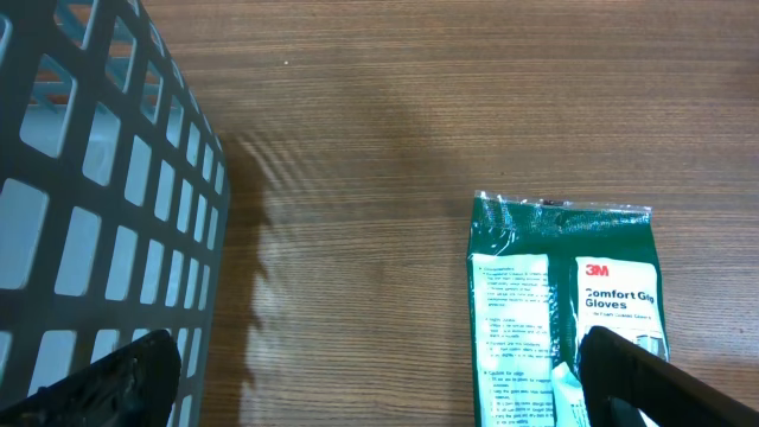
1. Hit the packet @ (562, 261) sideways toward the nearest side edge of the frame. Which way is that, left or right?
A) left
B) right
B) right
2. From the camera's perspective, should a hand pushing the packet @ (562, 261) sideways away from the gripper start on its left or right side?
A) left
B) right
A) left
